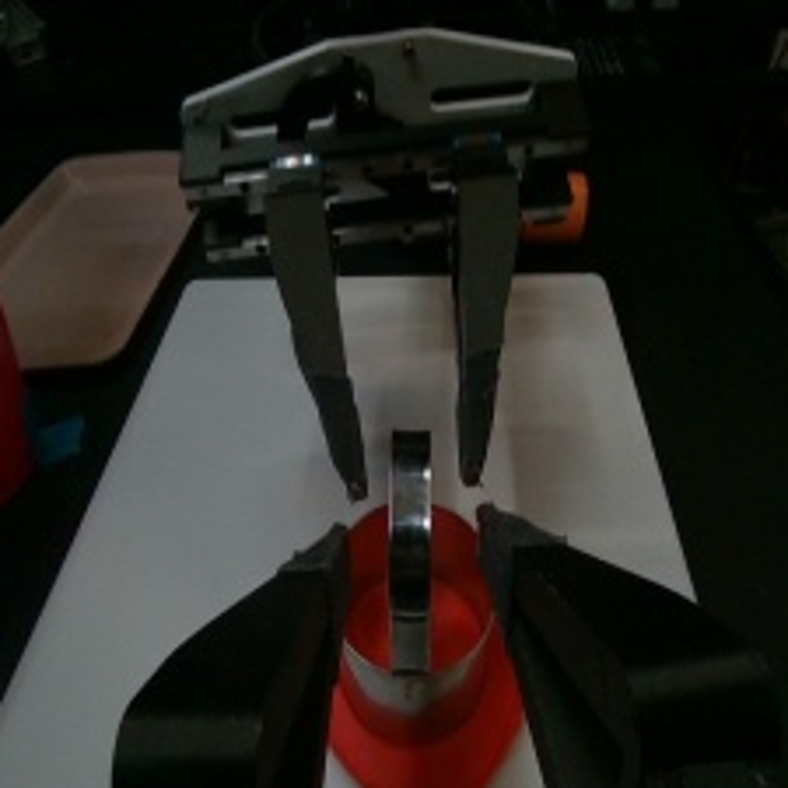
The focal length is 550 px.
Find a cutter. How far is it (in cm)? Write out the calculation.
Pixel: (411, 604)
Edge pixels: (390, 555), (429, 555)
Size in the image = 429 - 390 = 39 px
True size ≈ 1.0 cm
Distance from the camera = focal length * true size / size in the image = 550 * 1.0 / 39 = 14.1 cm
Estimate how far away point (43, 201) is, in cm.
41.5
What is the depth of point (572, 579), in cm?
10.0
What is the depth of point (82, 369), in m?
0.31
